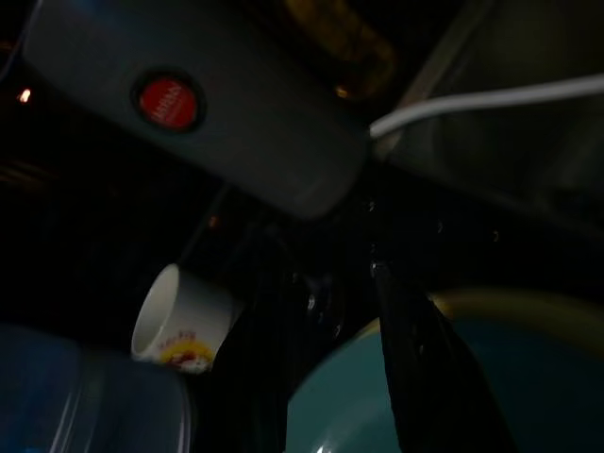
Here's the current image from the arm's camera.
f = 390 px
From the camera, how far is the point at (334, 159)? 11.7 inches
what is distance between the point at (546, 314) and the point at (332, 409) 4.2 inches
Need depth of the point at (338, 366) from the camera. 7.1 inches
